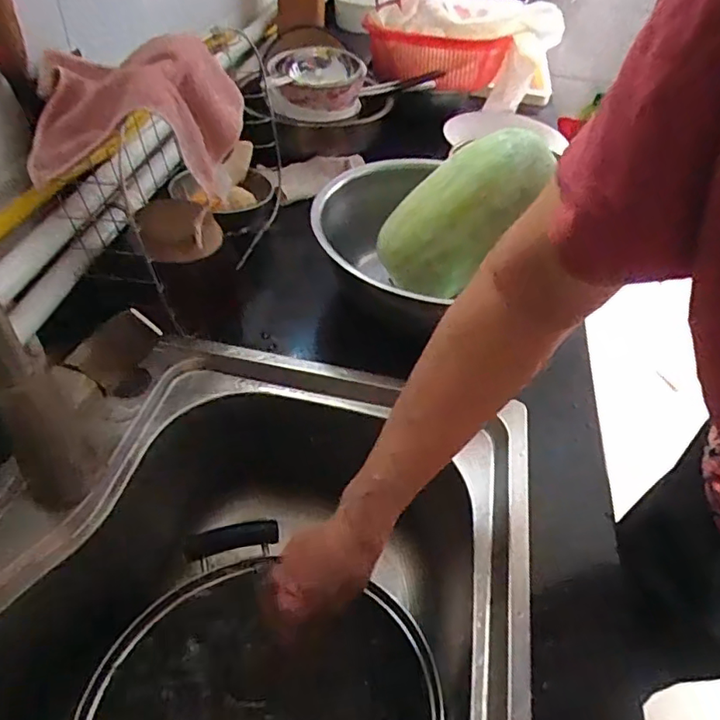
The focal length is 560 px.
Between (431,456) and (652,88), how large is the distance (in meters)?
0.26

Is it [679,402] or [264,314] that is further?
[679,402]

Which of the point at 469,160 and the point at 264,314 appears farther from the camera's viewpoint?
the point at 264,314

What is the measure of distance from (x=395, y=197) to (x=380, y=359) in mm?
193

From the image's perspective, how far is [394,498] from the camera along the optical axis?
41.0 cm

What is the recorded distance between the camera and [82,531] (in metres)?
0.43

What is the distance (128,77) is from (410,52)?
539 mm

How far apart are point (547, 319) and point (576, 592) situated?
321 millimetres

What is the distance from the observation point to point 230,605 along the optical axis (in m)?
0.51

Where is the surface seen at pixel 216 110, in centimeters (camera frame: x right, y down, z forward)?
(-13.6, -23.5, 52.3)

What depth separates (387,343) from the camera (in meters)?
0.64

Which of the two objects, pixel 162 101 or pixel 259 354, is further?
pixel 259 354

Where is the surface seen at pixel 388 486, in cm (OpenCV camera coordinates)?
(2.1, 9.2, 40.5)

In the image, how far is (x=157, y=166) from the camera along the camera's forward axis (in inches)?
25.90

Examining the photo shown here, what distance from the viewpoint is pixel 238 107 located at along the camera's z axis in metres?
0.55

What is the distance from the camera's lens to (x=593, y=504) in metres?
0.56

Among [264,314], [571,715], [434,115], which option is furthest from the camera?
[434,115]

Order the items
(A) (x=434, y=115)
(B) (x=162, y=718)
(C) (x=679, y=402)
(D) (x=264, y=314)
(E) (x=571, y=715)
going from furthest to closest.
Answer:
(C) (x=679, y=402), (A) (x=434, y=115), (D) (x=264, y=314), (E) (x=571, y=715), (B) (x=162, y=718)

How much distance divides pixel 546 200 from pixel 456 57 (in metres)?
0.61

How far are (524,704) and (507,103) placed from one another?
88.7 cm

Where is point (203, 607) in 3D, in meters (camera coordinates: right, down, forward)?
(-0.141, 0.223, 0.502)

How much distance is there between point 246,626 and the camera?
1.653ft

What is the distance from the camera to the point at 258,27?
0.91 m
